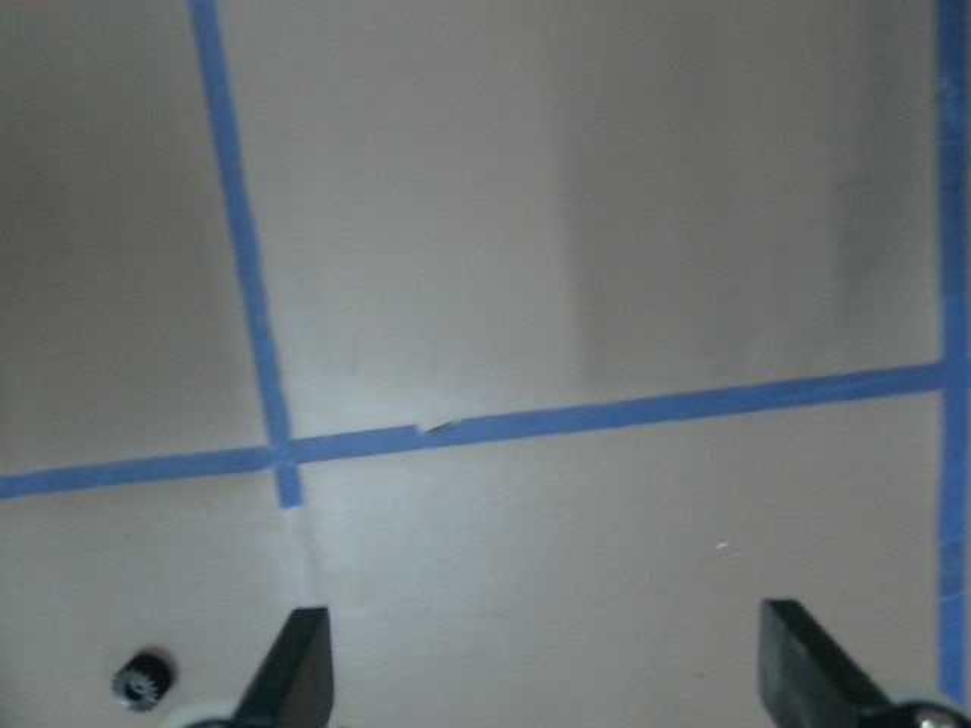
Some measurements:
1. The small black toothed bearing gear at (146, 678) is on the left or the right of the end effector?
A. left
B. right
A
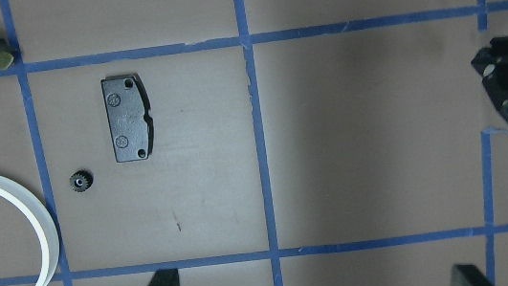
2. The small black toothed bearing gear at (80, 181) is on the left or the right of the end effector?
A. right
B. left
B
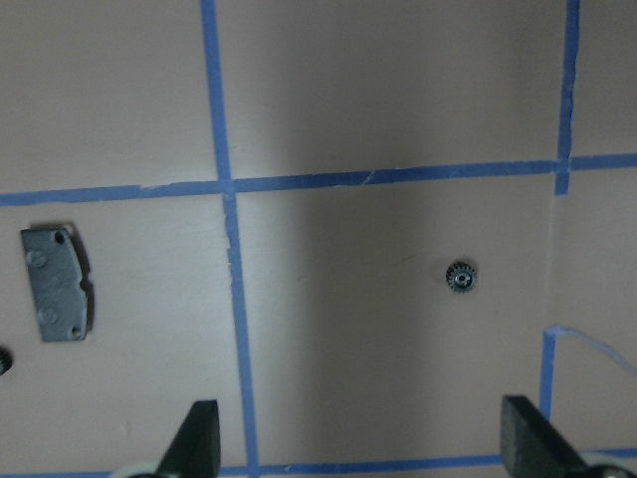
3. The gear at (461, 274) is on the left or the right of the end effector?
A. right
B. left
A
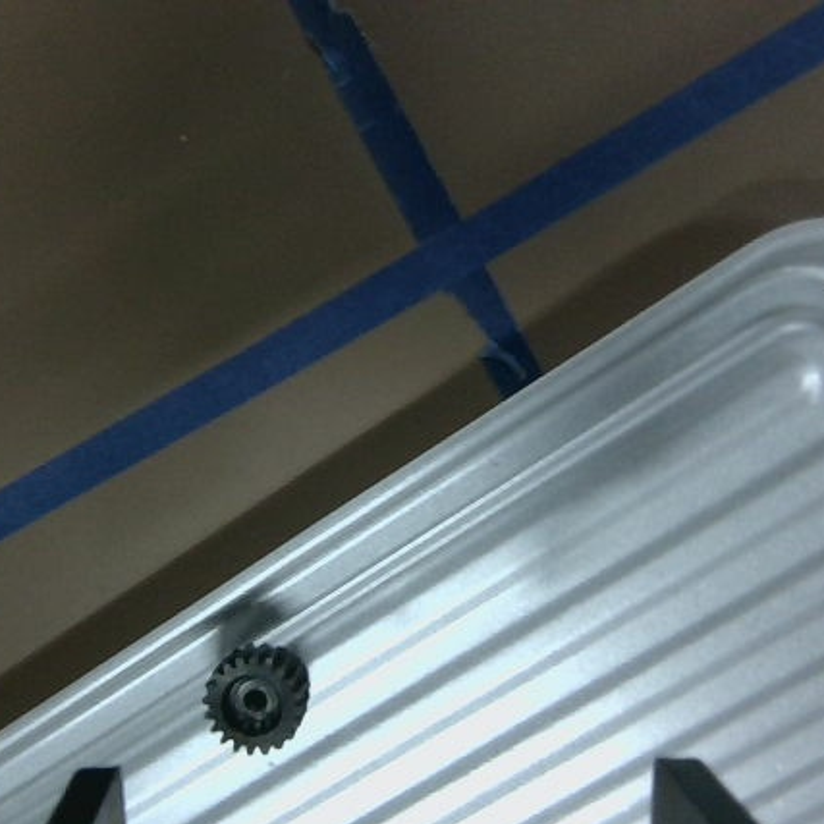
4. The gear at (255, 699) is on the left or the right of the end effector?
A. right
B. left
B
